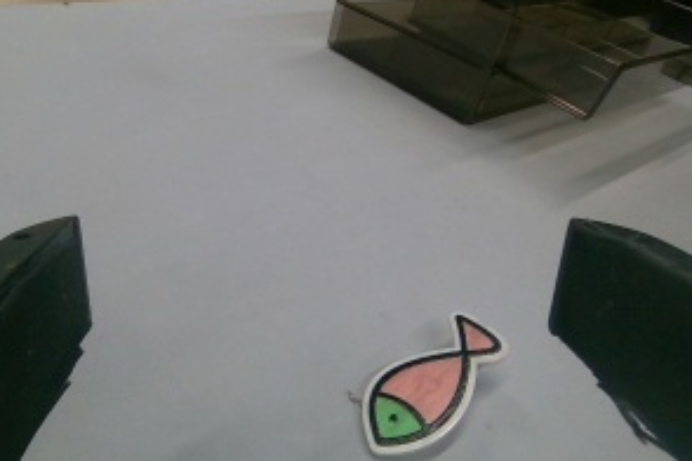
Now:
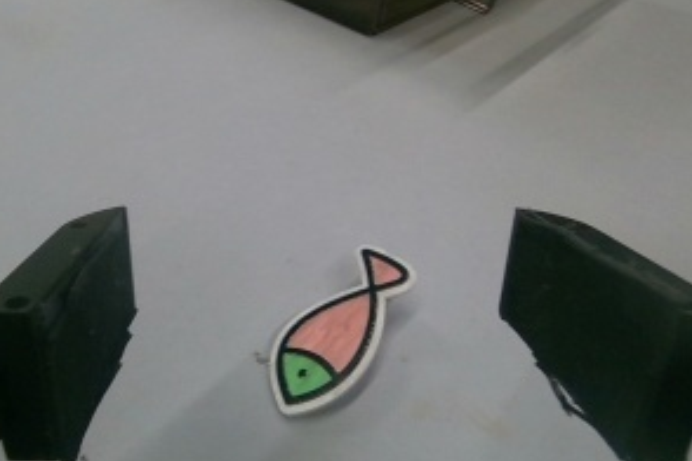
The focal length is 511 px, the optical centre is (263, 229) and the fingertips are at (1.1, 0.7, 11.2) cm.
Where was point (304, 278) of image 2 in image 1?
[397, 333]
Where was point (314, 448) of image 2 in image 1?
out of view
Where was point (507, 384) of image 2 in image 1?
out of view
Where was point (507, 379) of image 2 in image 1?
out of view
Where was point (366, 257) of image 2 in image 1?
[459, 323]
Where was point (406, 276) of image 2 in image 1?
[498, 346]
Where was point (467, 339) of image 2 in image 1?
[549, 418]
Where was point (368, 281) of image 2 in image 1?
[461, 345]
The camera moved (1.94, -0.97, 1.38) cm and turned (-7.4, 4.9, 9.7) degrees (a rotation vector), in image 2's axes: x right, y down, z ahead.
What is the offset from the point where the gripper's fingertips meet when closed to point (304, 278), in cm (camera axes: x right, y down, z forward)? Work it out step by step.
In image 1: (397, 333)
Lens distortion: small
Without the rotation = (397, 333) rotated by (7.4, -4.9, -9.7) degrees = (359, 245)
Shift in x = 359 - 304 = 55 px
Pixels from centre = 359 - 263 = 96 px
Depth = (focal length * move right - pixels from centre * move ahead) / shift = (511 * 1.94 - 96 * 1.38) / 55 = (991.34 - 132.48) / 55 = 858.86 / 55 = 15.6 cm
Right of the camera = (x - centre x) * depth / focal length = (304 - 263) * 15.6 / 511 = 1.3 cm
Down from the camera = (y - centre y) * depth / focal length = (278 - 229) * 15.6 / 511 = 1.5 cm
Offset = (right, down, depth) - fingertips = (1.3, 1.5, 15.6) - (1.1, 0.7, 11.2) = (0.2, 0.8, 4.4) cm
If I closed now, would that point be between the fingertips? no
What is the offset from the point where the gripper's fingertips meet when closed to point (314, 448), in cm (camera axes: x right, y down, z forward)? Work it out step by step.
In image 1: out of view, so can't triangulate
Depth ≈ 12.0 cm
Right of the camera = (x - centre x) * depth / focal length = (314 - 263) * 12.0 / 511 = 1.2 cm
Down from the camera = (y - centre y) * depth / focal length = (448 - 229) * 12.0 / 511 = 5.1 cm
Offset = (right, down, depth) - fingertips = (1.2, 5.1, 12.0) - (1.1, 0.7, 11.2) = (0.1, 4.4, 0.8) cm
If I closed now, would that point be between the fingertips? no
